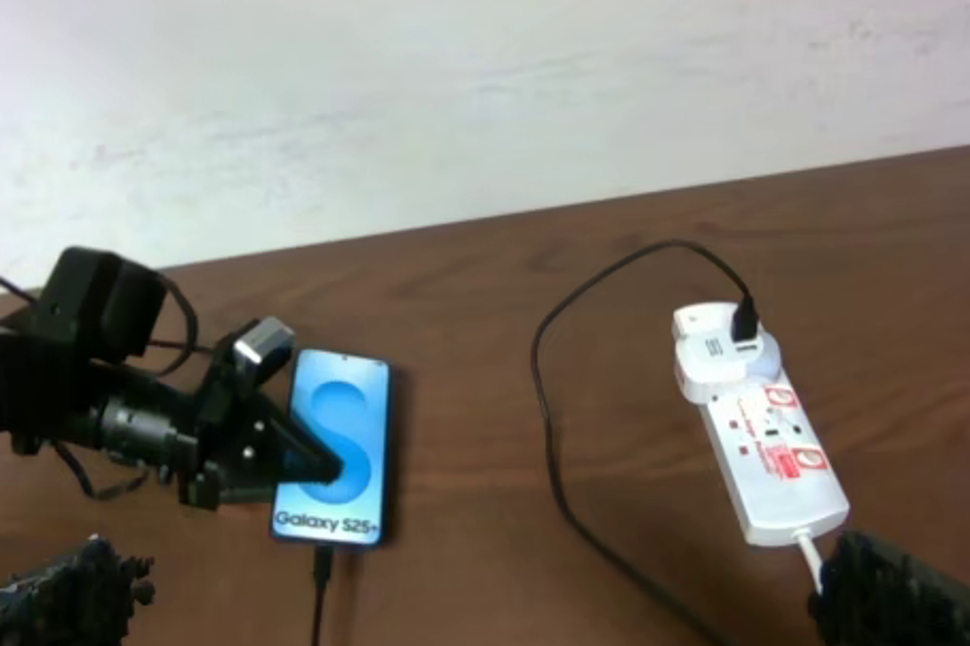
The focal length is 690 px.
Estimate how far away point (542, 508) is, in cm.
49.1
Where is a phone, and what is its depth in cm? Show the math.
Position in the image: (331, 514)
Endpoints: (325, 543), (346, 354)
Span in the image = sqrt((346 - 325)**2 + (543 - 354)**2) = 190 px
Actual span ~ 13.8 cm
Depth = focal length * actual span / span in the image = 690 * 13.8 / 190 = 50.1 cm
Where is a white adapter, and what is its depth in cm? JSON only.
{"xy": [781, 482], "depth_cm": 43.6}
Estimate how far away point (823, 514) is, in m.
0.416
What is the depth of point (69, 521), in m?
0.575
